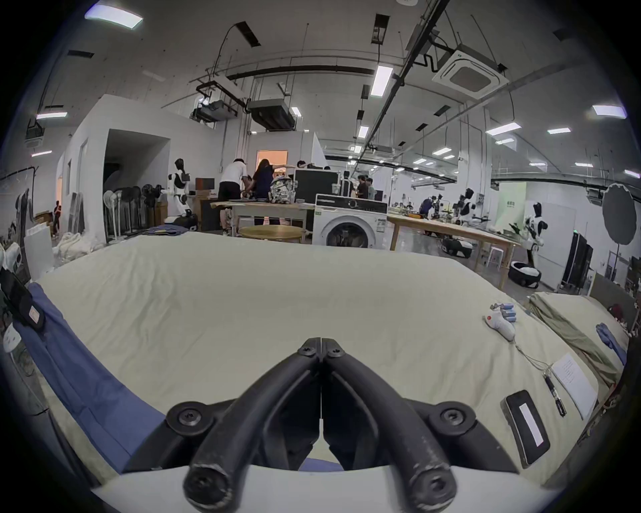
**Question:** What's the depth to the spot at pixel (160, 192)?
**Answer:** Around 322 centimetres.

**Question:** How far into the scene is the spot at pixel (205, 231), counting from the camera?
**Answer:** Around 358 centimetres.

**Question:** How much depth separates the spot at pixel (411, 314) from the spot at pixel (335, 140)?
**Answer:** Around 721 centimetres.

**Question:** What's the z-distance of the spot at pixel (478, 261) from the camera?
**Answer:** Around 211 centimetres.

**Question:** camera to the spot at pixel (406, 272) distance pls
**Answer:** Around 74 centimetres.

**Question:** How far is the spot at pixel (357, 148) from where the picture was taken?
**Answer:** Around 759 centimetres.

